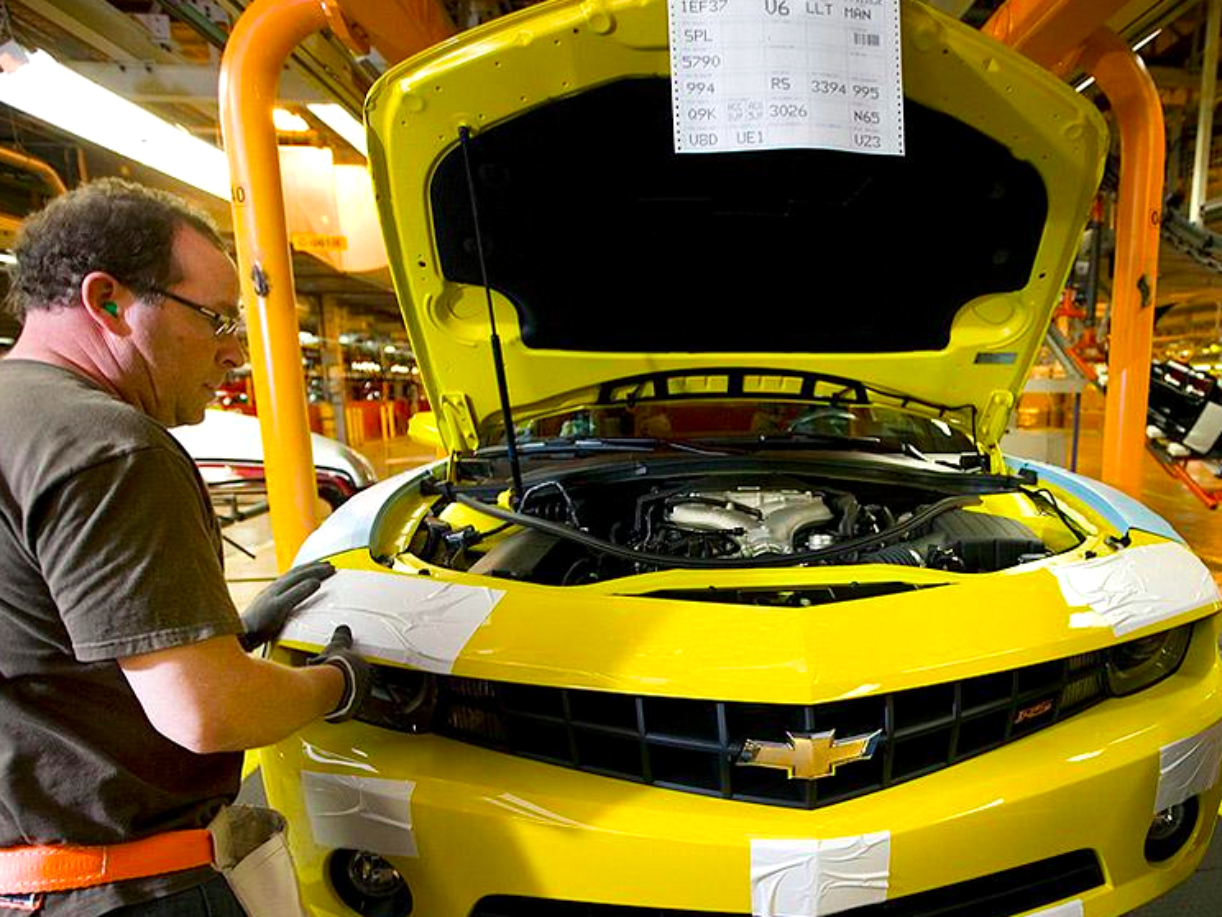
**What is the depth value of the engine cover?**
7.8 feet

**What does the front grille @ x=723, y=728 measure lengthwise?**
4.1 feet

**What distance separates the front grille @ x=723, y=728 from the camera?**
5.0 feet

